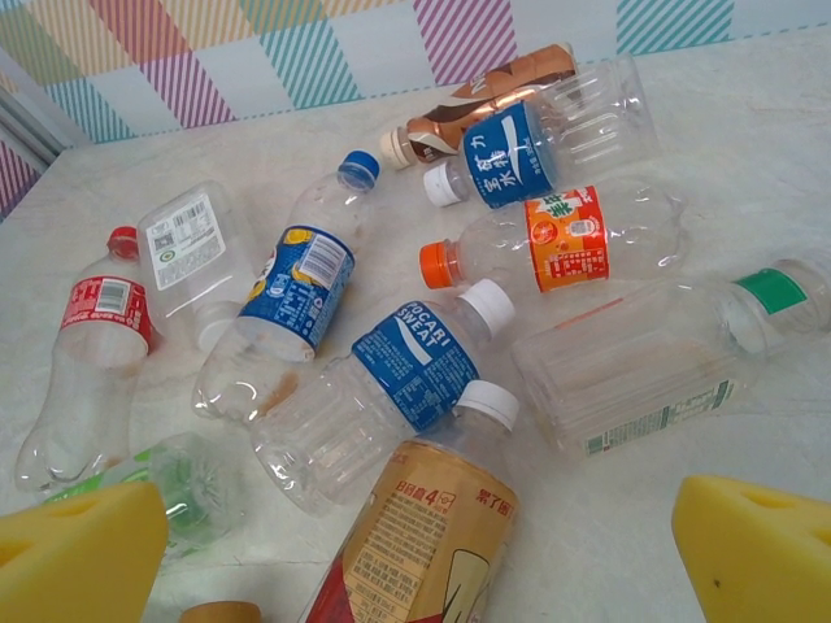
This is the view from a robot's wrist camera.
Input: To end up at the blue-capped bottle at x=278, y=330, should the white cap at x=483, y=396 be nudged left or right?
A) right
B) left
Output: B)
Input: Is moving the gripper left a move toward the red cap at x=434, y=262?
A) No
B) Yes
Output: A)
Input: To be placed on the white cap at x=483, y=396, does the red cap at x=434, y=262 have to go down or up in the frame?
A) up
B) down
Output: B)
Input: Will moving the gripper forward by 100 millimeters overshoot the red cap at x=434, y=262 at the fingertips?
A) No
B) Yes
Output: A)
